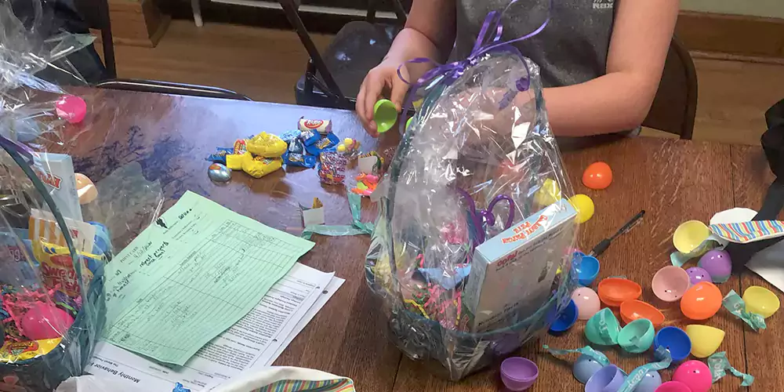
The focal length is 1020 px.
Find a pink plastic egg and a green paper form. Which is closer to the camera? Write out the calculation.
Pink plastic egg: pixel (45, 322), depth ≈ 102.2 cm
Green paper form: pixel (193, 277), depth ≈ 116.3 cm
Compare the depths: 102.2 < 116.3
Closer: pink plastic egg
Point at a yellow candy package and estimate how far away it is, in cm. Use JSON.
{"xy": [63, 267], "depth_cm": 107.1}
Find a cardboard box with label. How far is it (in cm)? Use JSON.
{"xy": [519, 268], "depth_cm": 97.4}
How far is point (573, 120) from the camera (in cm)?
132.6
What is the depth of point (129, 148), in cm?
136.6
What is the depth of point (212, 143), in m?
1.375
